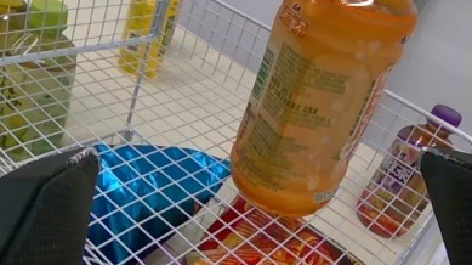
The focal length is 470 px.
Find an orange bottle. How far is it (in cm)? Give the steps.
Pixel: (346, 20)
Opposite edges: (270, 35), (386, 76)
Apparent size = √((386 - 270)² + (76 - 35)²) = 123 px
Actual size ≈ 5.6 cm
Distance from the camera = focal length · actual size / apparent size = 470 · 5.6 / 123 = 21.4 cm
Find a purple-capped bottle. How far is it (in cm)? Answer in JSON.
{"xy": [397, 172], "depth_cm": 48.8}
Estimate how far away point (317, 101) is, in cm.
21.3
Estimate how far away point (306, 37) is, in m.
0.202
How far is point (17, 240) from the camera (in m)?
0.064
